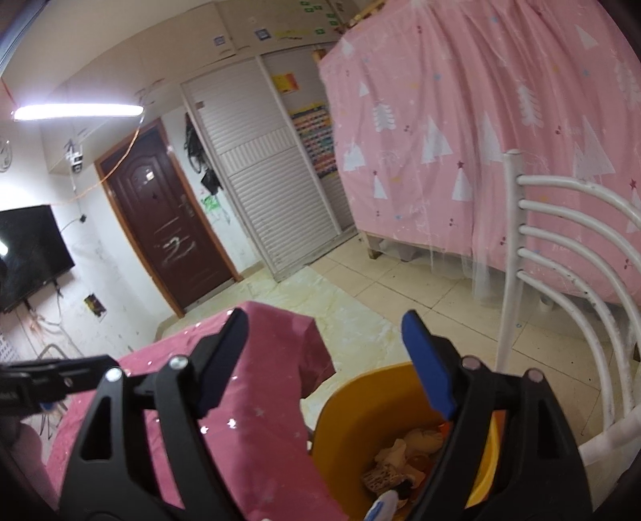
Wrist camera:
d(the spot at pixel 321,149, the spot at pixel 282,215) (feet): 2.4
distance camera to the spot at pixel 288,384 (feet): 0.9
depth of the spot at pixel 321,149 (feet): 7.2
